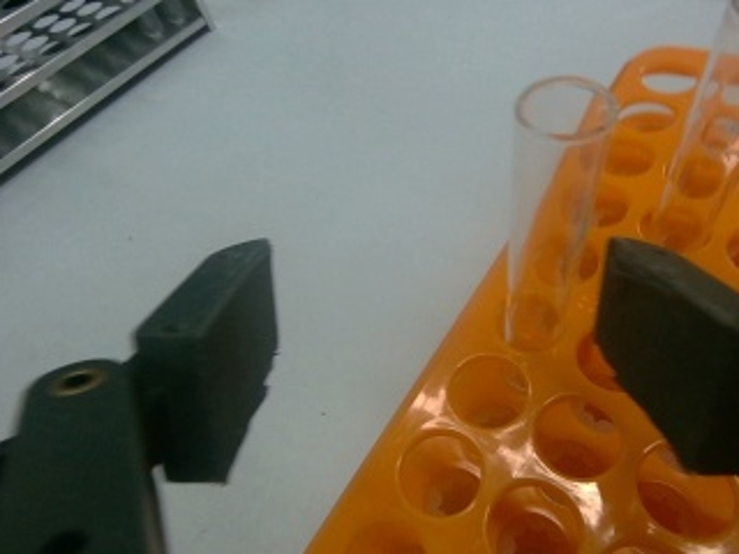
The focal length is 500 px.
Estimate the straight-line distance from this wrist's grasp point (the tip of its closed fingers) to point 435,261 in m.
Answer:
0.100

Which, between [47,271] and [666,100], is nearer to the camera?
[666,100]

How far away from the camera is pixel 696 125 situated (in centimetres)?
10.3

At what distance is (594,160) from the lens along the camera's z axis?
0.076 meters

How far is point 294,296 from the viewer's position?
0.718ft

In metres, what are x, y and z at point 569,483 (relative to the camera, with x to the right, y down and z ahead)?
(0.042, 0.044, 0.103)

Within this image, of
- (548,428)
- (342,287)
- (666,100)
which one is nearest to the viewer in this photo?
(548,428)

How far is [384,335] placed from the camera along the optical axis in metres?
0.196

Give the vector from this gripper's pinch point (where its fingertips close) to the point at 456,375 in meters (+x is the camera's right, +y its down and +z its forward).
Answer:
(0.006, 0.018, 0.014)

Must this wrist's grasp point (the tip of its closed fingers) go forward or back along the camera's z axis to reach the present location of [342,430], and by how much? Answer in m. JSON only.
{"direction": "forward", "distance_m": 0.065}

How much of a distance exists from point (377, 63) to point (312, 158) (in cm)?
8.9

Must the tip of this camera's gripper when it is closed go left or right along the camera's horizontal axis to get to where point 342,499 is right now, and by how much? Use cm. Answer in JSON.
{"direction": "left", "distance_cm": 2.2}

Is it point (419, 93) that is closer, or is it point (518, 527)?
point (518, 527)

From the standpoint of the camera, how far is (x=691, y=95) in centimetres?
16.3

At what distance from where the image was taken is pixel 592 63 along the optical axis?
0.262 metres

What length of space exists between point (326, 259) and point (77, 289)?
130 millimetres

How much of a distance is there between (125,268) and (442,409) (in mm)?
199

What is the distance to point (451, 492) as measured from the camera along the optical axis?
11.1 cm

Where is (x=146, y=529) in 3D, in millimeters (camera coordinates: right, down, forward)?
(-20, 23, 47)

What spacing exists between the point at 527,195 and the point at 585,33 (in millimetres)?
253

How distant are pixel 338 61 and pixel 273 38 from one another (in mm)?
74

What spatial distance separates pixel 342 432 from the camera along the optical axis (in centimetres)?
17.6

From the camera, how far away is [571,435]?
4.30 inches

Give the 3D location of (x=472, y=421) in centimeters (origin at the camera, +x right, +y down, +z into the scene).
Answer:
(2.5, 3.4, 11.8)

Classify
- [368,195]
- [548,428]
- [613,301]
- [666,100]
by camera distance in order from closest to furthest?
[613,301] → [548,428] → [666,100] → [368,195]

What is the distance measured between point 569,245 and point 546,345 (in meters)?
0.038

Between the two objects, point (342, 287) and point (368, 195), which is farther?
point (368, 195)
